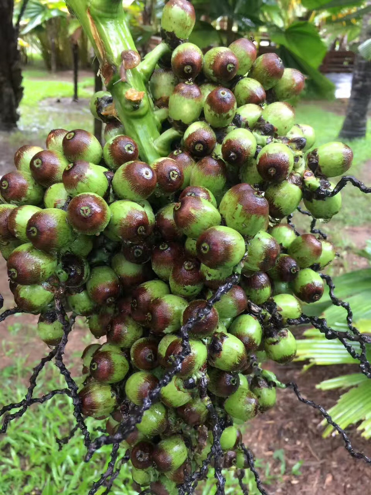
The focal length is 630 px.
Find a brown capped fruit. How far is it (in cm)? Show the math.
Pixel: (88, 214)
Edges: (69, 202), (107, 224)
Size in pixels = sqrt((107 - 69)**2 + (224 - 202)**2) = 44 px
Actual size ~ 3.5 cm
Depth = focal length * actual size / size in pixels = 630 * 3.5 / 44 = 50.1 cm
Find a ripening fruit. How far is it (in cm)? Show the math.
Pixel: (245, 210)
Edges: (227, 190), (262, 229)
Size in pixels = sqrt((262 - 227)**2 + (229 - 190)**2) = 52 px
Actual size ~ 4.2 cm
Depth = focal length * actual size / size in pixels = 630 * 4.2 / 52 = 50.9 cm
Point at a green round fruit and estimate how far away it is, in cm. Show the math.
Pixel: (281, 346)
Edges: (276, 361), (286, 328)
Size in pixels = sqrt((286 - 276)**2 + (361 - 328)**2) = 34 px
Actual size ~ 3.1 cm
Depth = focal length * actual size / size in pixels = 630 * 3.1 / 34 = 57.4 cm
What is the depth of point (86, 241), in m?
0.536
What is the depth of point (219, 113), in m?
0.548
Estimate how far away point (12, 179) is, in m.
0.537
